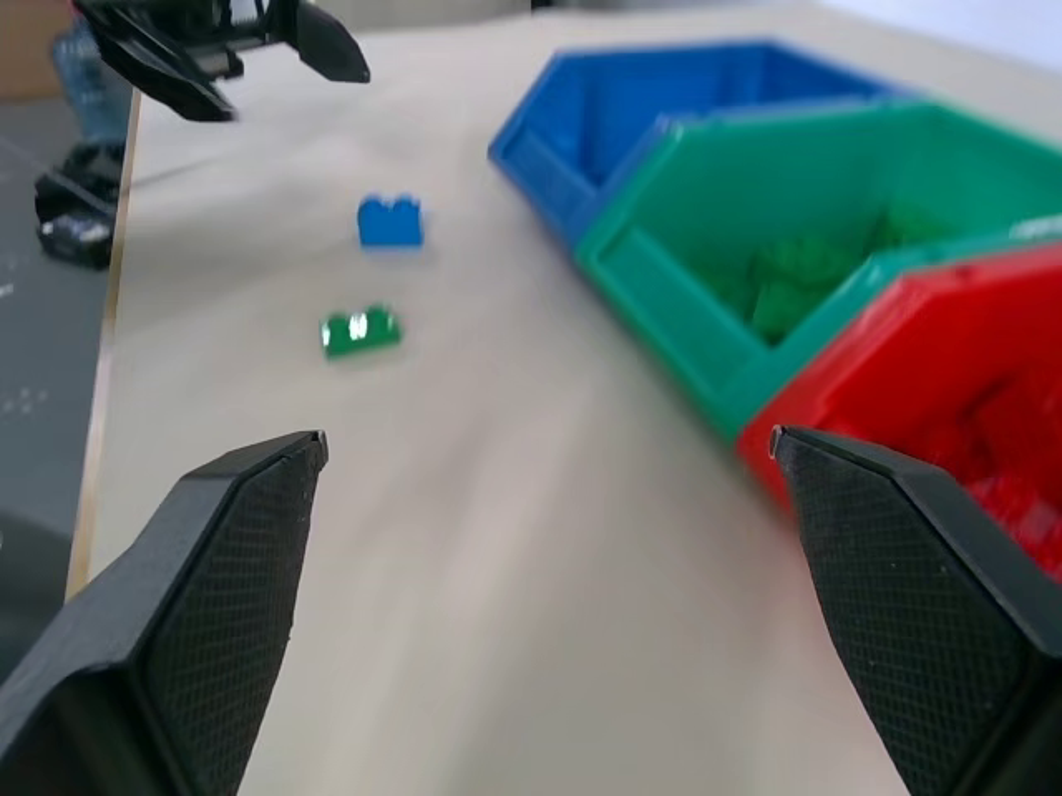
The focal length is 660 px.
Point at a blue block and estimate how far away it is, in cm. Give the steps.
Position in the image: (392, 221)
Edge pixels: (357, 220), (422, 220)
Apparent size = 422 - 357 = 65 px
Real size ≈ 3.3 cm
Depth = focal length × real size / apparent size = 660 × 3.3 / 65 = 33.5 cm
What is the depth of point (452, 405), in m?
0.258
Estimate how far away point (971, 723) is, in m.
0.061
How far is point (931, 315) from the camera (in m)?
0.180
